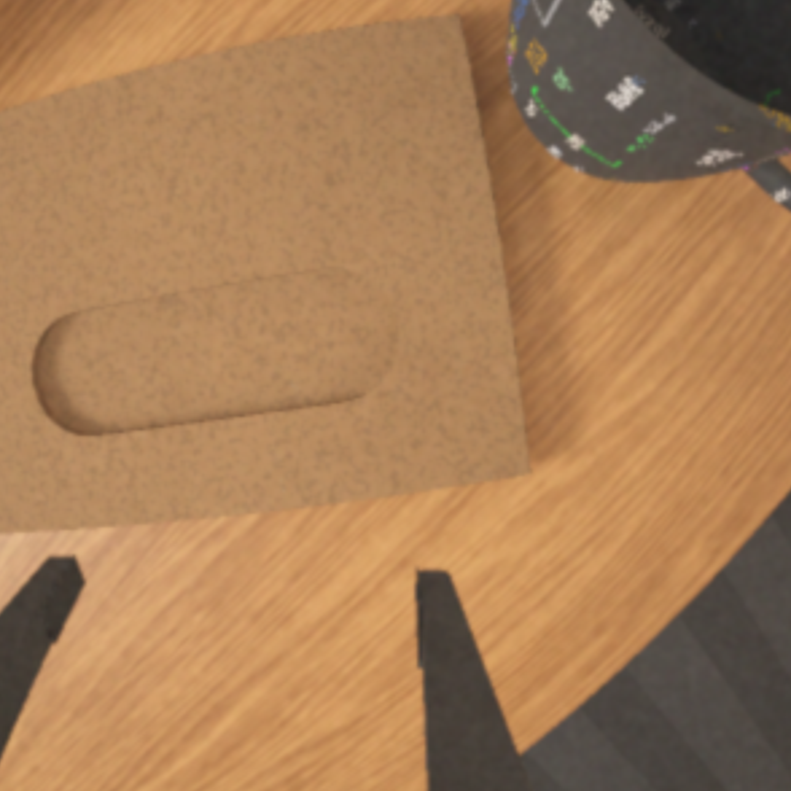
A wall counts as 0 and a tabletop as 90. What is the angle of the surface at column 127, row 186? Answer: 90°
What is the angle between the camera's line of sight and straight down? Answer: 8°
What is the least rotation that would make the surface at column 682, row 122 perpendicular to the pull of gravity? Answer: 89°
